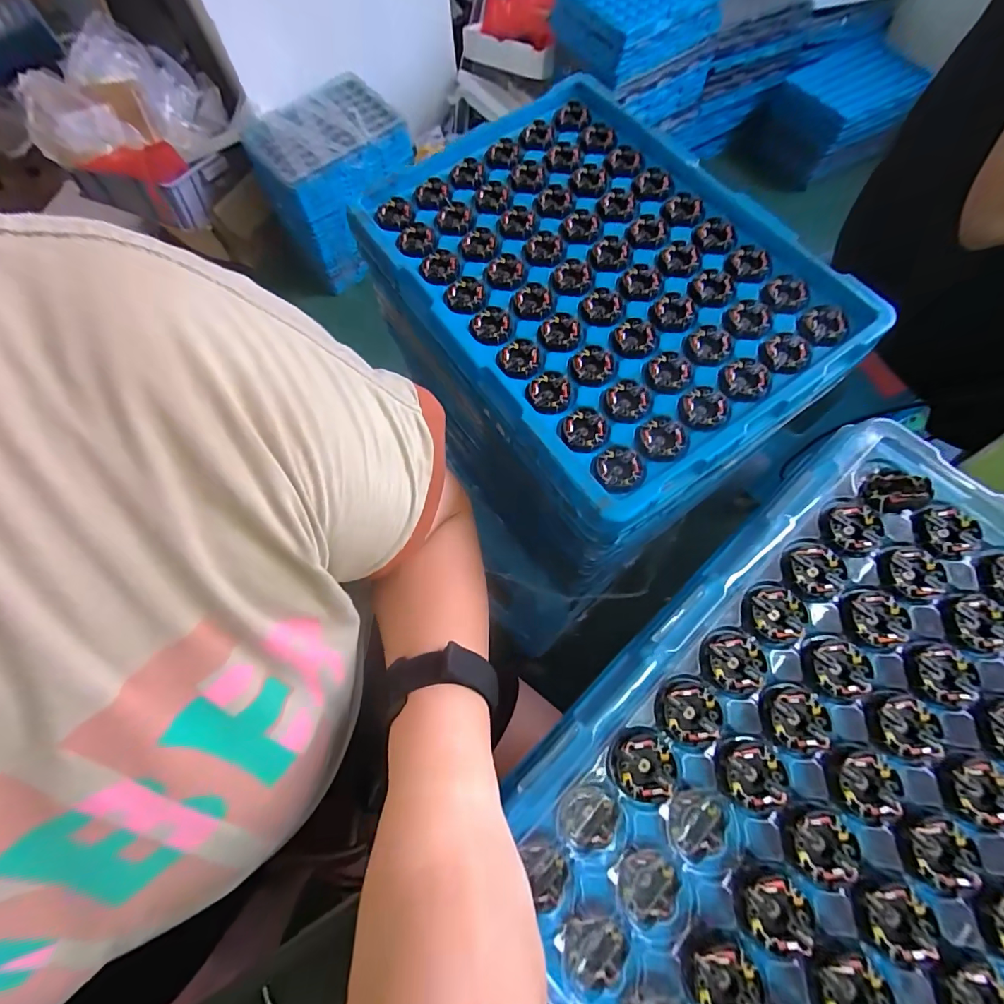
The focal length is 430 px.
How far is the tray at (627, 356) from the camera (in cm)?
35.1
